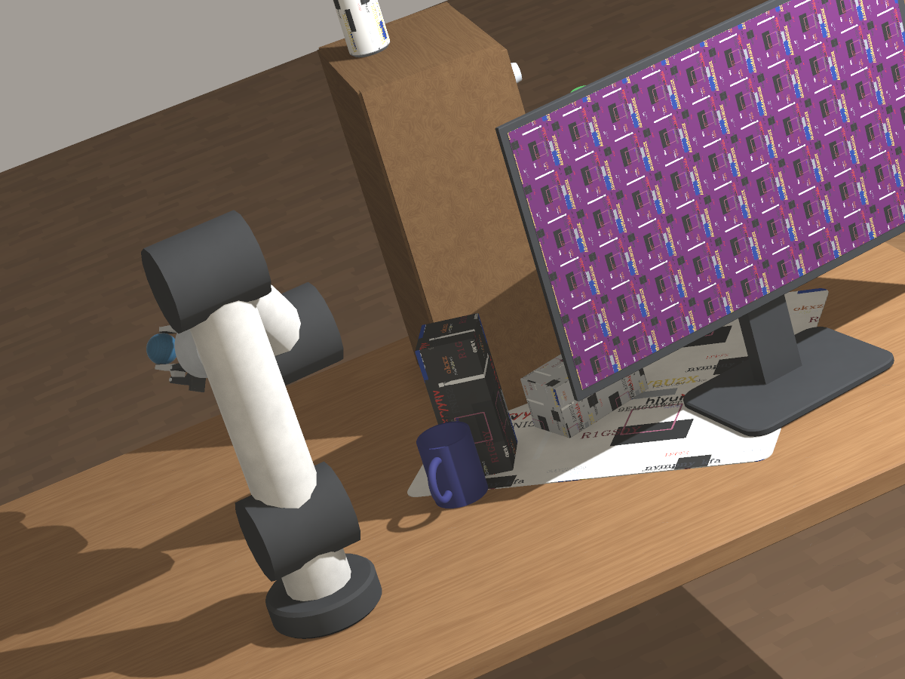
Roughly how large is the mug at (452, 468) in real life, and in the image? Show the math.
Physical size ≈ 10.4 cm
Opposite edges: (439, 425), (464, 505)
Size in pixels = √((464 - 439)² + (505 - 425)²) = 84 px
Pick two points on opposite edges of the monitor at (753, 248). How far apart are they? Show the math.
Physical size ≈ 46.4 cm
Opposite edges: (691, 36), (802, 415)
Size in pixels = √((802 - 691)² + (415 - 36)²) = 395 px
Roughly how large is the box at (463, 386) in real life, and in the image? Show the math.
Physical size ≈ 19.5 cm
Opposite edges: (443, 321), (490, 475)
Size in pixels = √((490 - 443)² + (475 - 321)²) = 161 px
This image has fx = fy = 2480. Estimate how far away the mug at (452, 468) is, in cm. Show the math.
Depth = focal length · physical size / size in pixels = 2480 · 10.4 / 84 = 307.0 cm
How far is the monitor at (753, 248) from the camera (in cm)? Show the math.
Depth = focal length · physical size / size in pixels = 2480 · 46.4 / 395 = 291.3 cm
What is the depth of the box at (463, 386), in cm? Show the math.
Depth = focal length · physical size / size in pixels = 2480 · 19.5 / 161 = 300.4 cm
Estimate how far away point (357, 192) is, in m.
6.348
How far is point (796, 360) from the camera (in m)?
3.001
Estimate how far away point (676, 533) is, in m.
2.748
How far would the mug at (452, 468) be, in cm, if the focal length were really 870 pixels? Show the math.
Depth = focal length · physical size / size in pixels = 870 · 10.4 / 84 = 107.7 cm
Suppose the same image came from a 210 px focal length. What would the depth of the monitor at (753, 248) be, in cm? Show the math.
Depth = focal length · physical size / size in pixels = 210 · 46.4 / 395 = 24.7 cm
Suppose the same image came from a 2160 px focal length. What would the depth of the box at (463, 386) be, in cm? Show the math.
Depth = focal length · physical size / size in pixels = 2160 · 19.5 / 161 = 261.6 cm
